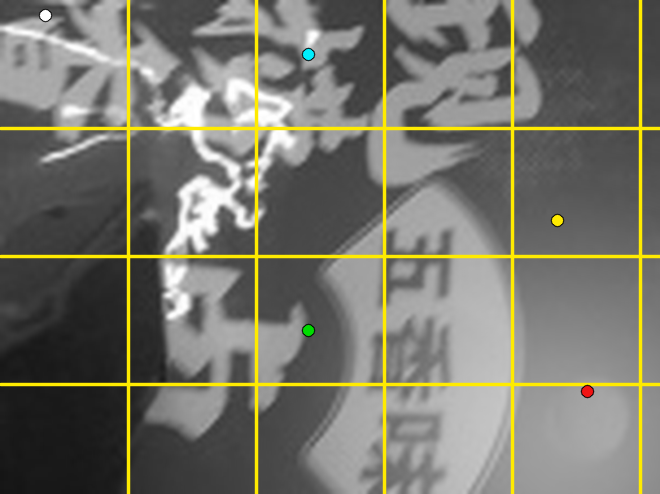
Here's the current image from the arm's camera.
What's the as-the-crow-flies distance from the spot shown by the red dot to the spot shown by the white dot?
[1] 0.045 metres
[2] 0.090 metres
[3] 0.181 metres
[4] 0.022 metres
2

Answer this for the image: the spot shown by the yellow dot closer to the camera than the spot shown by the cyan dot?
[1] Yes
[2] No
1

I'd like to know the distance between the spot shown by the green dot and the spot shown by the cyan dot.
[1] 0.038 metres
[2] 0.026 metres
1

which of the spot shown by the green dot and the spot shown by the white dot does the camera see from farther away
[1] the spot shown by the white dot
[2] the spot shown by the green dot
1

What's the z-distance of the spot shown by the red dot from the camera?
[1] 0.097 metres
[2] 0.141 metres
1

